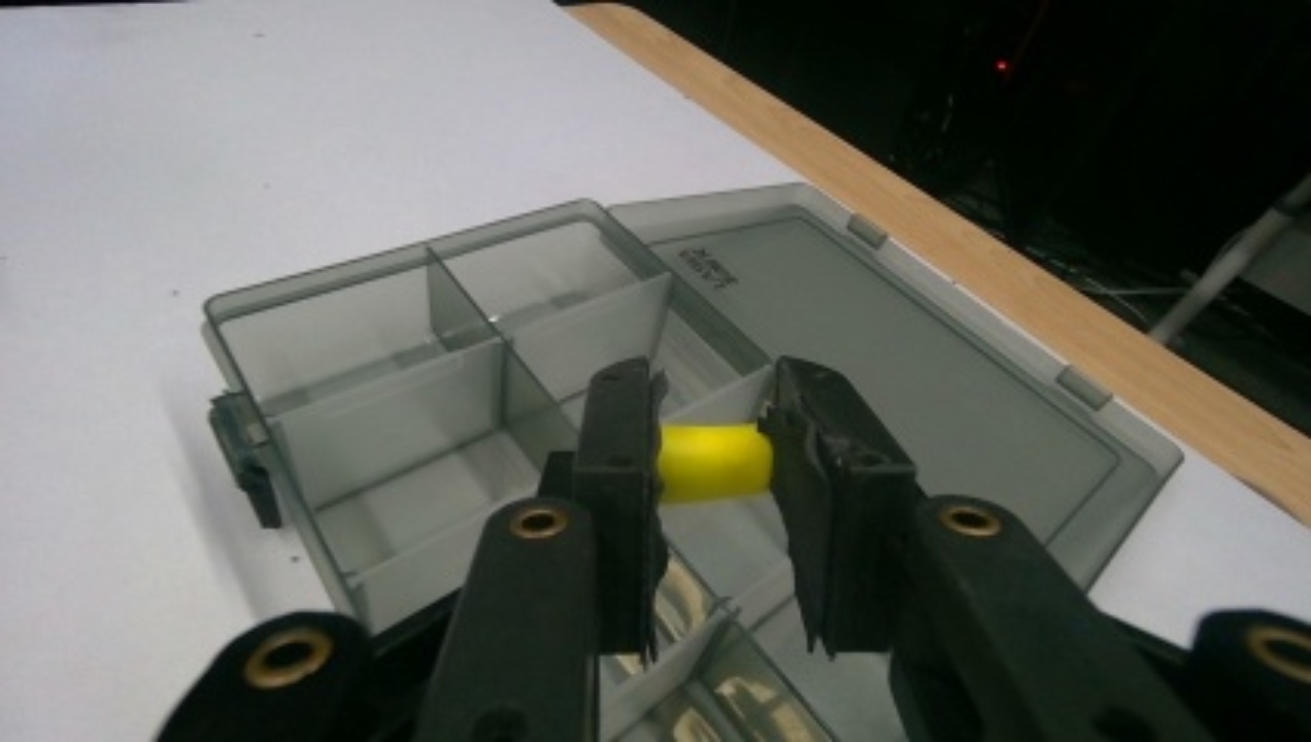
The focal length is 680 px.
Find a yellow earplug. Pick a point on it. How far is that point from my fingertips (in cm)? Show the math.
Where the fingertips would meet: at (707, 410), depth ~ 11.2 cm
Yellow earplug: at (712, 462), depth ~ 9.3 cm
Ahead = object depth - fingertip depth = 9.3 - 11.2 = -1.9 cm
Right of the fingertips ~ -0.1 cm
Down from the fingertips ~ 0.6 cm
Straight-line distance = sqrt(ahead**2 + right**2 + down**2) = sqrt((-1.9)**2 + (-0.1)**2 + 0.6**2) = 2.0 cm
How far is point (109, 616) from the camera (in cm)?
16.2
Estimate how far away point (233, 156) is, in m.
0.30
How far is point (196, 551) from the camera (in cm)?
17.6
